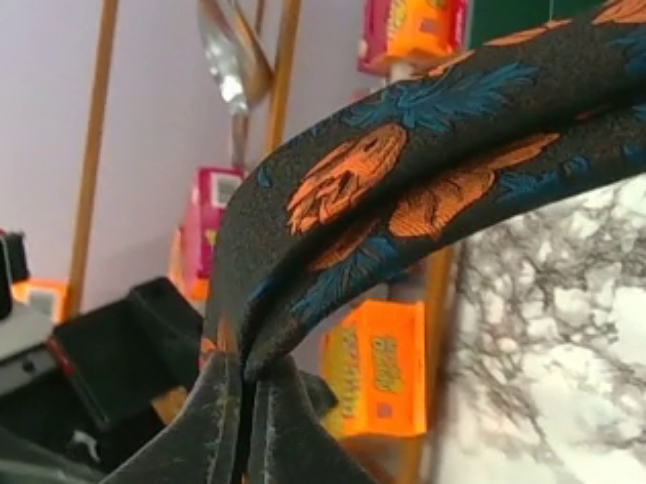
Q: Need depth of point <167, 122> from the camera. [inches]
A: about 32.6 inches
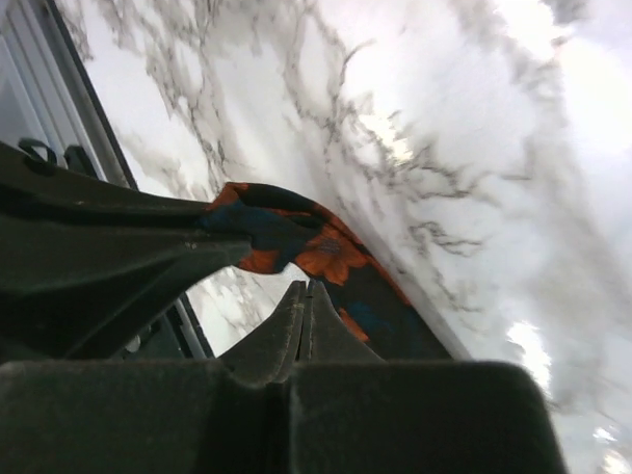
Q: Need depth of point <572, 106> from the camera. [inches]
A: about 6.3 inches
